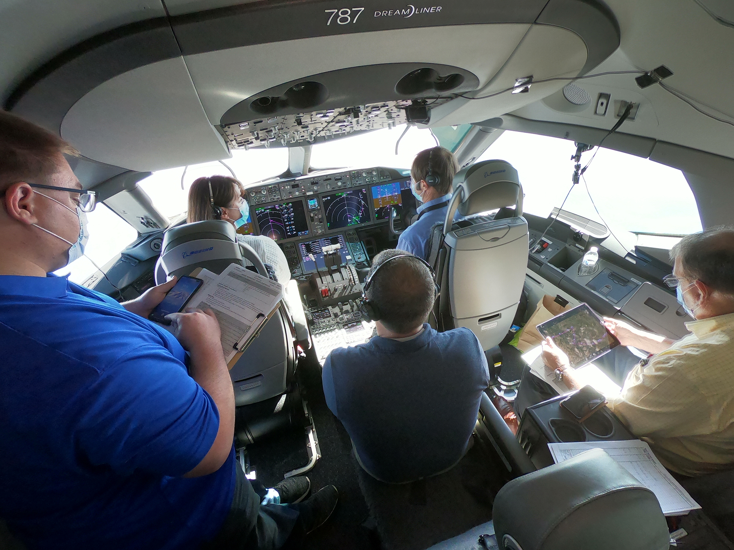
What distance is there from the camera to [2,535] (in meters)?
0.74

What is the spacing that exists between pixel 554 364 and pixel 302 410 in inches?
62.4

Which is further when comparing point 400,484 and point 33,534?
point 400,484

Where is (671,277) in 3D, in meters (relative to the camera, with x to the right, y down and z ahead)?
(1.32, 0.01, 1.41)

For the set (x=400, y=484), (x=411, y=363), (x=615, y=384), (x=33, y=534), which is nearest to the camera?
(x=33, y=534)

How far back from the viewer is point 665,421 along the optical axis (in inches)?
44.3

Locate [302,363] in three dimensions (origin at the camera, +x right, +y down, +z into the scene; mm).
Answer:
(-488, 675, 2477)

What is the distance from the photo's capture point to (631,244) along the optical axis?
8.53 ft

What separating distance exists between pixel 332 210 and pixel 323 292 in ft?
2.82

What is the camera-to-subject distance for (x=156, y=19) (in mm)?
762

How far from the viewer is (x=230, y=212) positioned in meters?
2.20

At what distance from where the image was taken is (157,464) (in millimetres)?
663

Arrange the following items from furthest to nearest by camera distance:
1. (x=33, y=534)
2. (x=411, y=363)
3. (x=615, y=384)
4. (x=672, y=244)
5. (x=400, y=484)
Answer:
(x=672, y=244) > (x=615, y=384) > (x=400, y=484) > (x=411, y=363) > (x=33, y=534)

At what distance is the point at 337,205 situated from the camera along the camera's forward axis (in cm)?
334

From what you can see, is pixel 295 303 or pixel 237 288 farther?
pixel 295 303

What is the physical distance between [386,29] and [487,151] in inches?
112

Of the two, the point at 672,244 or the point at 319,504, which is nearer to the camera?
the point at 319,504

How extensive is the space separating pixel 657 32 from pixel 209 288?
192 centimetres

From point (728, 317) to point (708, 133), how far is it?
3.45 ft

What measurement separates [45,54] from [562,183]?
3557 millimetres

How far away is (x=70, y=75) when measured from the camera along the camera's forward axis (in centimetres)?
84

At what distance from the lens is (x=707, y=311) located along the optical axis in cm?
123

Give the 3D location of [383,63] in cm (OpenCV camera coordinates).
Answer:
(6, -73, 113)
